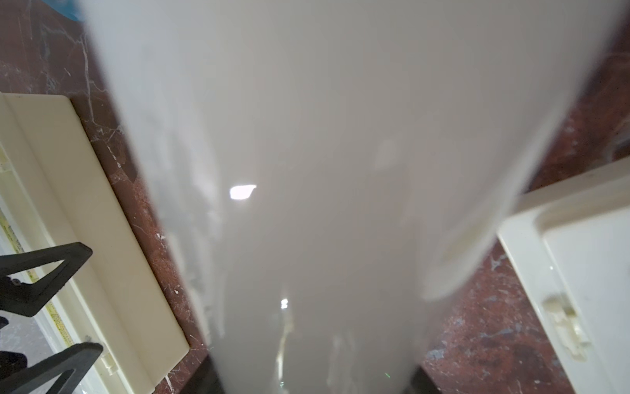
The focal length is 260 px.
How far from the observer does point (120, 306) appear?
0.29 metres

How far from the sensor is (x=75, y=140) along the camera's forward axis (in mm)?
296

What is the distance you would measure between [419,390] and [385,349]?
0.283ft

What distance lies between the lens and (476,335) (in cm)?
17.9

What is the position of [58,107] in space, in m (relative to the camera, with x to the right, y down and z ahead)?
(-0.295, -0.095, 0.291)

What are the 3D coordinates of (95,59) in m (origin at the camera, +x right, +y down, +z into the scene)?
(-0.228, -0.133, 0.264)

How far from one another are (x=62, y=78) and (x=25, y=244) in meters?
0.18

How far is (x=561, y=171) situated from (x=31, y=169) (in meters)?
0.43

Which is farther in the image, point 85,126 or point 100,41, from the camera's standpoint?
point 85,126

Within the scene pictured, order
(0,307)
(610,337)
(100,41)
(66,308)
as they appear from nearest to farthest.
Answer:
(610,337) → (0,307) → (100,41) → (66,308)

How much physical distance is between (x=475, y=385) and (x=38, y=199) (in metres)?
0.42

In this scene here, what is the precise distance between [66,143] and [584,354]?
1.516 ft

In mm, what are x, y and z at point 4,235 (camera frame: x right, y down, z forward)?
(-344, 39, 277)

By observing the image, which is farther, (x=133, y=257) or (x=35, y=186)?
(x=133, y=257)

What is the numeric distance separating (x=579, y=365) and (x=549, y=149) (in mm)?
104

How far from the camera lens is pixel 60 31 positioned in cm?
27.5

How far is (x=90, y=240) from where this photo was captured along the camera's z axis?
0.28 m

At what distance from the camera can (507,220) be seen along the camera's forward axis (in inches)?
5.33

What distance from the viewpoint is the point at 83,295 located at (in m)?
0.27

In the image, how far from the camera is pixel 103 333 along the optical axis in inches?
10.66

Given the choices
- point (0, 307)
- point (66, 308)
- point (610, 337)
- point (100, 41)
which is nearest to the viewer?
point (610, 337)

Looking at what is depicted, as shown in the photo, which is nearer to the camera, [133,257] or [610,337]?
[610,337]

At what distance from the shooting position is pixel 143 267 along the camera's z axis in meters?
0.32
